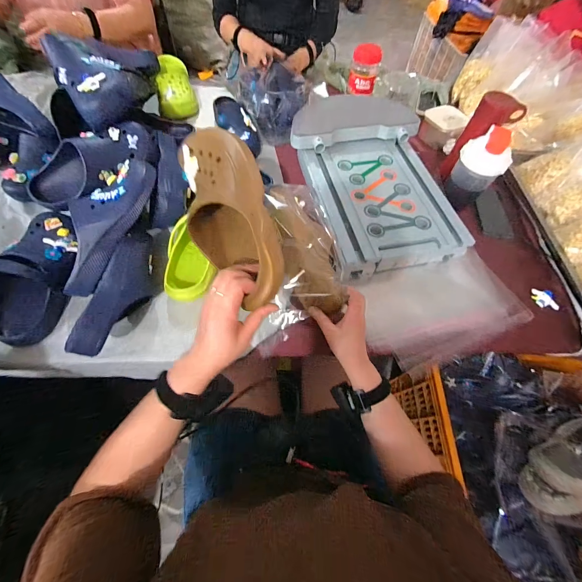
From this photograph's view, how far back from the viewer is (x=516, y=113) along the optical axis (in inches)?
22.23

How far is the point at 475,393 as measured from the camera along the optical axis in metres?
0.74

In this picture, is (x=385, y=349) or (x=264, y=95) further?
(x=264, y=95)

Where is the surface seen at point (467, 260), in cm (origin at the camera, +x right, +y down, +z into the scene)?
(39.6, -6.8, 61.1)

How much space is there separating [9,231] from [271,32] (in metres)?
1.12

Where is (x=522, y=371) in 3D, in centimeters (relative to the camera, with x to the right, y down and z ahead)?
(56.5, 19.6, 66.4)

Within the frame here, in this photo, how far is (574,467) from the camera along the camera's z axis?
0.53 m

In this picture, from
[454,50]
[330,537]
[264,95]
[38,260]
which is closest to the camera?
[330,537]

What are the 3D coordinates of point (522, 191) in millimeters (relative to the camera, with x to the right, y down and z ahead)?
(612, -264, 717)

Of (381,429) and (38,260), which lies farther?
(38,260)

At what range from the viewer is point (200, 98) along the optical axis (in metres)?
0.94

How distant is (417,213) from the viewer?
616 mm

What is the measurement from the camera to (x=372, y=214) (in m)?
0.61

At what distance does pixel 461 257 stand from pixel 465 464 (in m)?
0.59

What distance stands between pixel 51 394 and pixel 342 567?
77.2 cm

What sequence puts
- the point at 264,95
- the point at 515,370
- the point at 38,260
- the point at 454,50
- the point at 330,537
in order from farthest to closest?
the point at 454,50 → the point at 264,95 → the point at 515,370 → the point at 38,260 → the point at 330,537

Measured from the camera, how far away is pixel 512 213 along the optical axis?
0.72m

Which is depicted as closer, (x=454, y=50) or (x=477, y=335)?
(x=477, y=335)

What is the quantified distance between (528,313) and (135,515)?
74.3cm

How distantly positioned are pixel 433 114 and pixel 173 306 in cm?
91.2

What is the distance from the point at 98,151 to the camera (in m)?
0.55

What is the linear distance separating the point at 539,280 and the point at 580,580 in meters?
0.63

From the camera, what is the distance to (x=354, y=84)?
924mm
